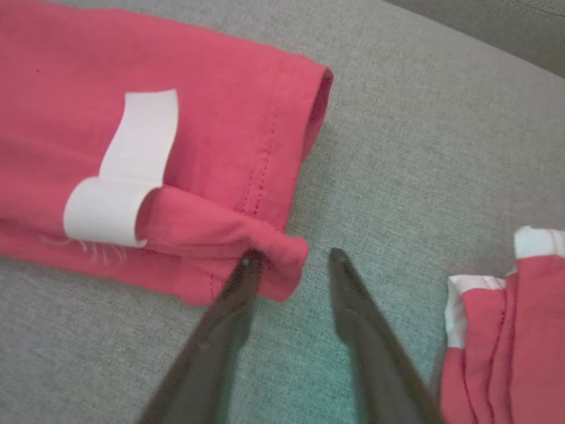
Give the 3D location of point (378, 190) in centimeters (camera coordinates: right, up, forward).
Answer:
(4.8, 1.1, 14.4)

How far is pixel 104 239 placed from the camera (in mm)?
106

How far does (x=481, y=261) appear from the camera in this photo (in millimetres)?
136

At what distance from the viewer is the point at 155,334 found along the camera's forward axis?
11.5cm

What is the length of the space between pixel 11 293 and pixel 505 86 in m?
0.284

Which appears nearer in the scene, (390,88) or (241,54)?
(241,54)

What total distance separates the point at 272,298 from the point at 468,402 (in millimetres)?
88

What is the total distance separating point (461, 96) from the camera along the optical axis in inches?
6.91

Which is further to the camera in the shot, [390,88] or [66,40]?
[390,88]

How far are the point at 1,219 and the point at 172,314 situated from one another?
8.4cm

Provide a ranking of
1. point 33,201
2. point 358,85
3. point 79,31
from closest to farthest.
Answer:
point 33,201
point 79,31
point 358,85

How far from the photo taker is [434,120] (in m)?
0.166

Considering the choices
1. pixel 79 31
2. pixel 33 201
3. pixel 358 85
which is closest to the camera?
pixel 33 201

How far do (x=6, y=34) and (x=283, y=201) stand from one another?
0.527 feet

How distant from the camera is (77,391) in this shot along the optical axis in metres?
0.107

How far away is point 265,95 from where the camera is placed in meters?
0.124

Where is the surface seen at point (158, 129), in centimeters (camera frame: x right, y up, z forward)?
(-4.9, 3.3, 12.0)

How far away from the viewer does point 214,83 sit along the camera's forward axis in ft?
0.423

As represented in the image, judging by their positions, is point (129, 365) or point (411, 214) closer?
point (129, 365)

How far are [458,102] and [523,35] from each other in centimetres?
19.5

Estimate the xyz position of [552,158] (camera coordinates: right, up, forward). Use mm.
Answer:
(160, 32, 166)

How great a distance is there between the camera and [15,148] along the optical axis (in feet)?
0.390

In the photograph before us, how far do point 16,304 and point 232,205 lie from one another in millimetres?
98
